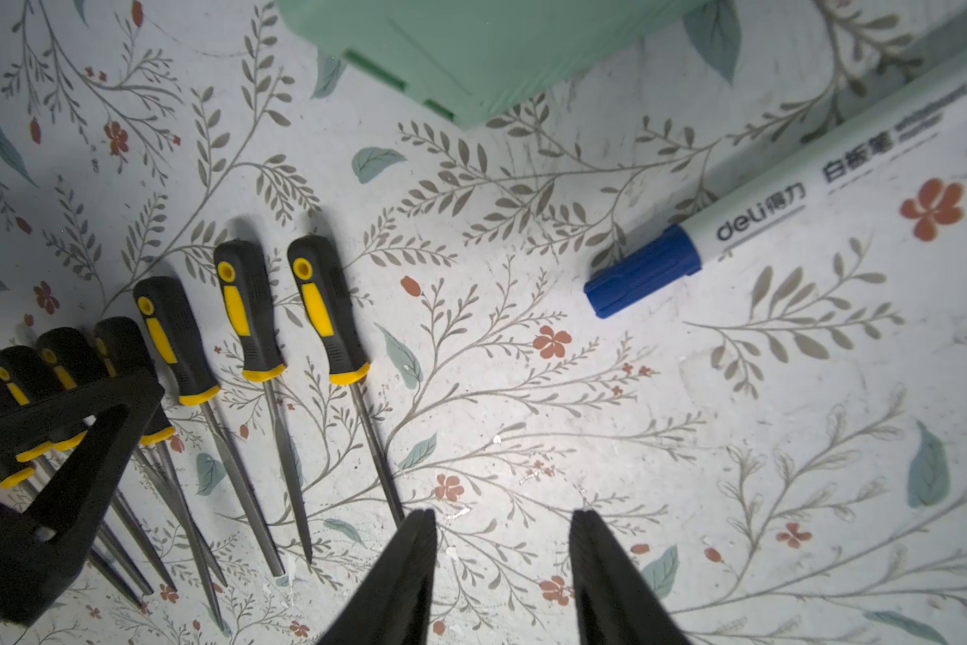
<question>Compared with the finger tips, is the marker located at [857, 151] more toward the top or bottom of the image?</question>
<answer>Top</answer>
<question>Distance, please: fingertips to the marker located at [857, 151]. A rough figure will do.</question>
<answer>5 inches</answer>
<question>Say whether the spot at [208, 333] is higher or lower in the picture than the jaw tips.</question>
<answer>Higher</answer>
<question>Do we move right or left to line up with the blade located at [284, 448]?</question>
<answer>Left</answer>
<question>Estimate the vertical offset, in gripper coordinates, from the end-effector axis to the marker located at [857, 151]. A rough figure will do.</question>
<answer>3 inches up</answer>
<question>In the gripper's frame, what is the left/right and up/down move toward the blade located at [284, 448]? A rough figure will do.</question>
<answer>5 inches left / 2 inches down</answer>
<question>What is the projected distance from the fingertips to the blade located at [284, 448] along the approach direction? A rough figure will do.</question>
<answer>3 inches</answer>
